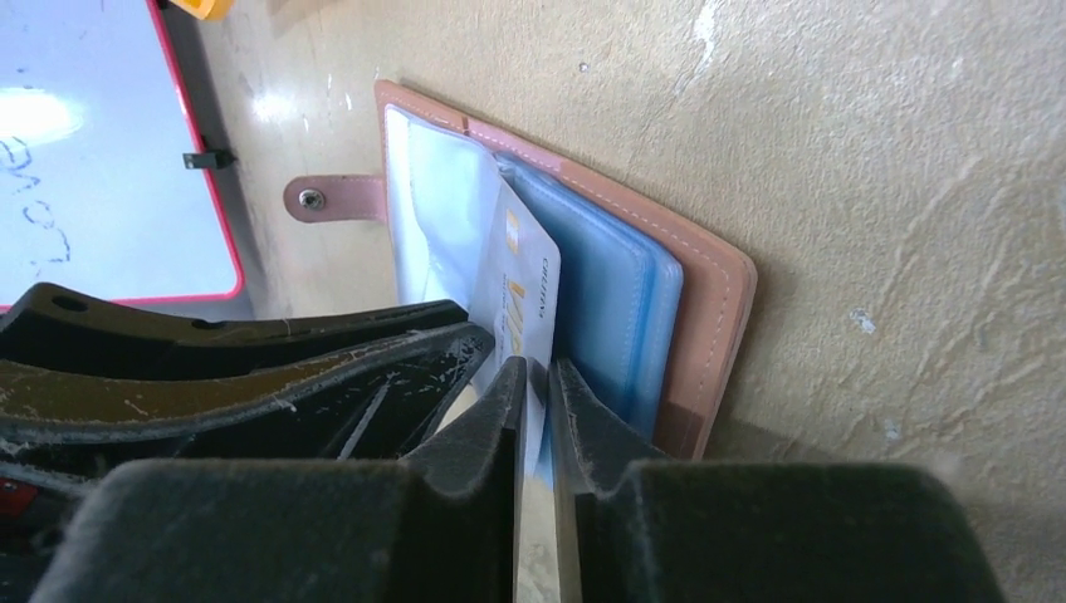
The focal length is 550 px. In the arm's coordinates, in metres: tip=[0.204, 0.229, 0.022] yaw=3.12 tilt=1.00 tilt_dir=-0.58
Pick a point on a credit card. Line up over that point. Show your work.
Credit card: pixel (528, 297)
Spot straight below the gripper: (576, 351)
Gap right in the image ≈ -0.001 m
Gap up in the image ≈ 0.020 m
Image right, in the arm's axes = (cos(yaw), sin(yaw)) = (cos(3.12), sin(3.12)) = (-1.000, 0.022)
Image up, in the arm's axes = (-sin(yaw), cos(yaw)) = (-0.022, -1.000)
Move = gap right * image right + gap up * image up = -0.001 * (-1.000, 0.022) + 0.020 * (-0.022, -1.000) = (0.001, -0.020) m
Goal = tip + move = (0.204, 0.229) + (0.001, -0.020) = (0.205, 0.209) m
Distance to move = sqrt(0.001^2 + (-0.020)^2) = 0.02002 m
Already lined up (within 0.02 m)? 0.02002 >= 0.02, so no
